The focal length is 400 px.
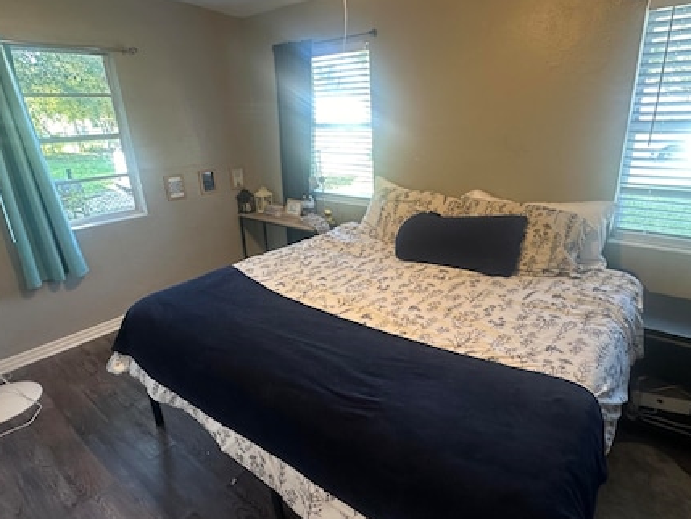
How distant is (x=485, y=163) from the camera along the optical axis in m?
2.48

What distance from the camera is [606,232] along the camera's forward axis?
204cm

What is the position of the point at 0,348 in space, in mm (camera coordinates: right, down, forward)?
(-2176, 565, 2676)

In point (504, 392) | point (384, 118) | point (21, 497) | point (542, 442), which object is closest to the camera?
point (542, 442)

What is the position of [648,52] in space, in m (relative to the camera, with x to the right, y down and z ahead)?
(1.48, -1.01, 1.85)

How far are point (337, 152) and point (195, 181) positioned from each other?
1.25 m

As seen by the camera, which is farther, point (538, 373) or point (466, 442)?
point (538, 373)

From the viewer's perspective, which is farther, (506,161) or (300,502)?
(506,161)

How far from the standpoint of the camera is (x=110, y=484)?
1.79 meters

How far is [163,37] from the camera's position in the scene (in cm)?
306

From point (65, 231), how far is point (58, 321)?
659mm

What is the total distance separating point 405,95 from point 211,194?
1.92 meters

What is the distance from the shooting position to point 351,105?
10.0ft

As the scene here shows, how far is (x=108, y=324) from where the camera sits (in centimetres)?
313

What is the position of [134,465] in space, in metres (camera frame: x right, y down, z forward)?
(-0.94, 0.93, 1.88)

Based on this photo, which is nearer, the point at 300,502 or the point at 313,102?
the point at 300,502

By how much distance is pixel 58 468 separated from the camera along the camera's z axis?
190 centimetres

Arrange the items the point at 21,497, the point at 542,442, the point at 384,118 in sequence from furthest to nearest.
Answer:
the point at 384,118 → the point at 21,497 → the point at 542,442

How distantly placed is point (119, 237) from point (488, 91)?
2804mm

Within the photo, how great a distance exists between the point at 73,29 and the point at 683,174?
12.0 ft

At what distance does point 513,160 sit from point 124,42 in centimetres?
278

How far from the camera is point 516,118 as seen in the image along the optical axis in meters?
2.29

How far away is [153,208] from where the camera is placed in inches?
128
